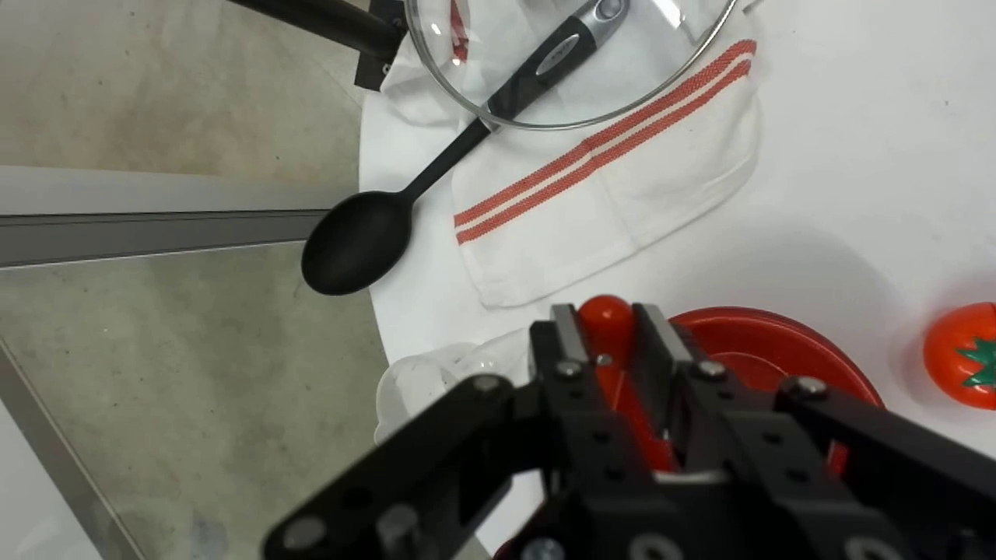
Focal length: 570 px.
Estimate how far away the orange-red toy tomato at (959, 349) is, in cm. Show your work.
Real size ≈ 5.4 cm
Endpoints: (959, 308), (959, 401)
Apparent size = 401 - 308 = 93 px
Distance from the camera = focal length * real size / apparent size = 570 * 5.4 / 93 = 33.1 cm
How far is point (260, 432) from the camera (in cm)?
200.9
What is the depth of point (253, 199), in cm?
81.4
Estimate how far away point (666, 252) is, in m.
0.422
